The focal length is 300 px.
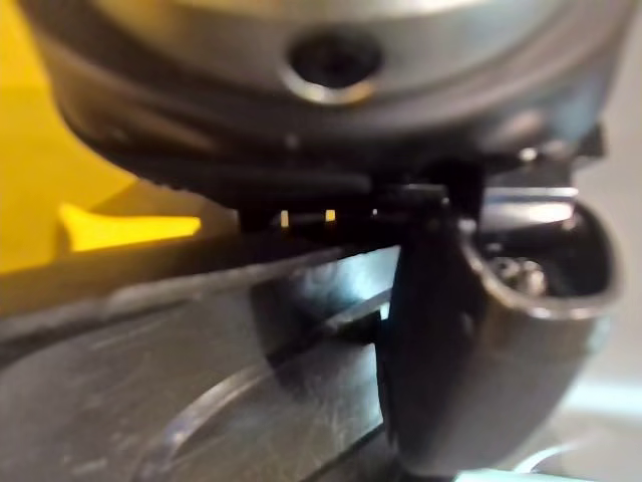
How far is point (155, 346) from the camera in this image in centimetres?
6.7

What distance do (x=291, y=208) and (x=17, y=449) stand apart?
0.073m

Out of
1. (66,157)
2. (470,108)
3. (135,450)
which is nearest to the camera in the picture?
(470,108)

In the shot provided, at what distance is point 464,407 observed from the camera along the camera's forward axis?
54mm

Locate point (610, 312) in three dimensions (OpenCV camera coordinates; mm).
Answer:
(38, 7, 41)

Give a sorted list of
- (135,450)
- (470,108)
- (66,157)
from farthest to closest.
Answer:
(66,157) > (135,450) > (470,108)

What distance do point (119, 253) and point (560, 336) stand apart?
0.082 meters

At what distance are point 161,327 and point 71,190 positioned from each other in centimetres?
6.1

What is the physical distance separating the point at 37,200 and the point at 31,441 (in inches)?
2.76

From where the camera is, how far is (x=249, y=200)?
73 mm

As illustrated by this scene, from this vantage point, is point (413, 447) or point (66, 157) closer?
point (413, 447)

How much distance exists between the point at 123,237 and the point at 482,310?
0.106 meters

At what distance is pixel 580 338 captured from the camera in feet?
0.139

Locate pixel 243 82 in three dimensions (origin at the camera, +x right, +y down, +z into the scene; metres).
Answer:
(-0.012, -0.024, 0.041)

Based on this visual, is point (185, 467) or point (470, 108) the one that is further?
point (185, 467)

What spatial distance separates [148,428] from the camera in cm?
6.5

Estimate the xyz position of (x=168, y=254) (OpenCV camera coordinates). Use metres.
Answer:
(-0.034, -0.001, 0.062)

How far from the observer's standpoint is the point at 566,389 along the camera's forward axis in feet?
0.154

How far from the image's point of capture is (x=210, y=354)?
7.2 centimetres

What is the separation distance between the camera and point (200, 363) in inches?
2.81

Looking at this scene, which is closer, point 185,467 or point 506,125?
point 506,125

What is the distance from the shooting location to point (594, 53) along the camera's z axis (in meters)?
0.040
